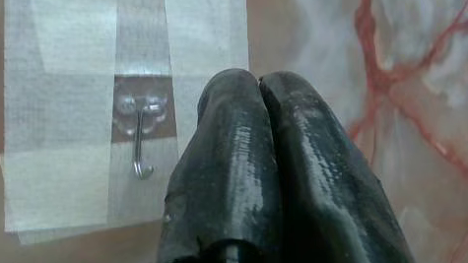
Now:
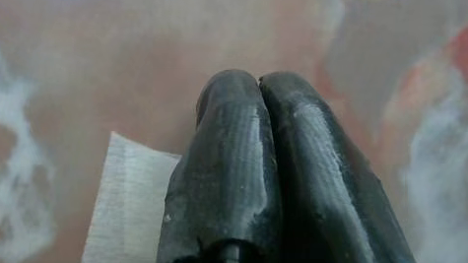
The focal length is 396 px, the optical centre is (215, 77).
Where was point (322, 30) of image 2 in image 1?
out of view
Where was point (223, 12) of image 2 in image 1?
out of view
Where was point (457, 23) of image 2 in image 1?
out of view
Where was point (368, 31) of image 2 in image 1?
out of view
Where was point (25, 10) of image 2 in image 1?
out of view
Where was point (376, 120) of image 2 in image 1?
out of view
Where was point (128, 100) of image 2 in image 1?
out of view
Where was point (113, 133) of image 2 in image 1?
out of view
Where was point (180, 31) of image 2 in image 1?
out of view
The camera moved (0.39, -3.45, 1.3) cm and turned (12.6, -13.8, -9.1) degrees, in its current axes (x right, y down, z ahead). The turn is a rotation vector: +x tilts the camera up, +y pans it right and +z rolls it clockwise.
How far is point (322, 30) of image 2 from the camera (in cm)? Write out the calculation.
In image 1: out of view, so can't triangulate
Depth ≈ 13.9 cm
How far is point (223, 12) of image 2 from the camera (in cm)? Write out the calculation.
In image 1: out of view, so can't triangulate
Depth ≈ 13.1 cm
